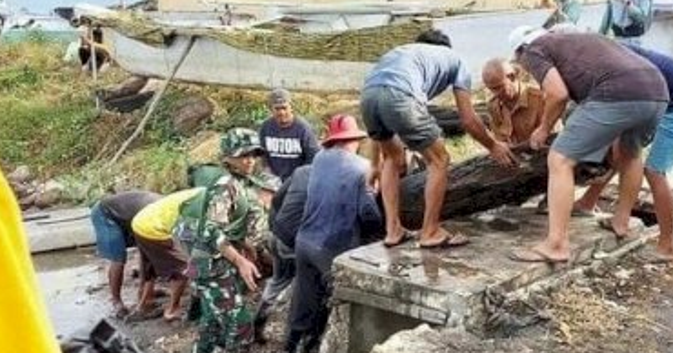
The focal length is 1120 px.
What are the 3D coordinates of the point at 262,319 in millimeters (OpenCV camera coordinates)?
(-537, 1042, 8215)

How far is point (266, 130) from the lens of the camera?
895 cm

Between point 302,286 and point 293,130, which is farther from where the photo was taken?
point 293,130

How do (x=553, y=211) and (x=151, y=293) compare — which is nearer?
(x=553, y=211)

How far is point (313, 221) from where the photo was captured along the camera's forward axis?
7.16 m

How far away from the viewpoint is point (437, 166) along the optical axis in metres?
6.82

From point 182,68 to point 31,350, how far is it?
14.6 meters

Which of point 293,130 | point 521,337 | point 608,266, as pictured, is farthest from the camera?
point 293,130

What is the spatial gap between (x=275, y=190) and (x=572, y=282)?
7.96ft

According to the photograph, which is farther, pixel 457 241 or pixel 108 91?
pixel 108 91

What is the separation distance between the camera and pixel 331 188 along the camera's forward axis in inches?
278

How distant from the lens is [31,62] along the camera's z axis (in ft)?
72.3

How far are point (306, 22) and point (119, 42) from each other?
9.08ft

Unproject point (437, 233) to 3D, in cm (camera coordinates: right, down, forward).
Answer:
(61, 34, 675)

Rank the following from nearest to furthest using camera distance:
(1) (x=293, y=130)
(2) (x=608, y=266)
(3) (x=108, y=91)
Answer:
(2) (x=608, y=266), (1) (x=293, y=130), (3) (x=108, y=91)

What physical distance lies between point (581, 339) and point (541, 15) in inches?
357

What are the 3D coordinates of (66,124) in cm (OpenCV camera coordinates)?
(-408, -78, 1727)

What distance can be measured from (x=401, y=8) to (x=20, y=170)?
5992 mm

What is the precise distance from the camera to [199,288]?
7012 millimetres

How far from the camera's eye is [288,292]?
8.37 meters

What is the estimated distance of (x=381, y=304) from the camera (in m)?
6.24

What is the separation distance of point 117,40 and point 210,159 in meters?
4.11

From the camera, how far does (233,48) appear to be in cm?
1430
